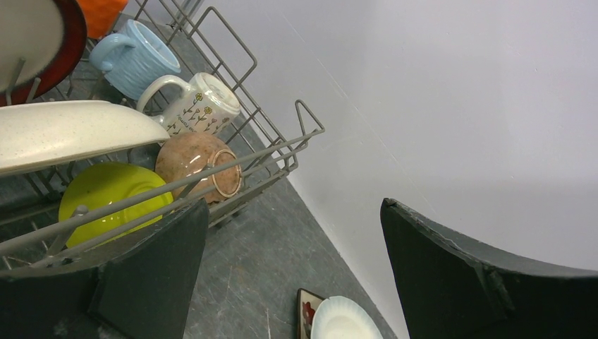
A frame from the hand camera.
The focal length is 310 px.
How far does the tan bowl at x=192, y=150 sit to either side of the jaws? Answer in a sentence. To be in line with the tan bowl at x=192, y=150, the fingertips should slide 13.2 centimetres left.
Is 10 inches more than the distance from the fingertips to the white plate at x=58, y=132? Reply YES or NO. YES.
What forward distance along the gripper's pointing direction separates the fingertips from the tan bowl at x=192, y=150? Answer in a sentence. The gripper's remaining advance to be level with the tan bowl at x=192, y=150 is 18.2 centimetres.
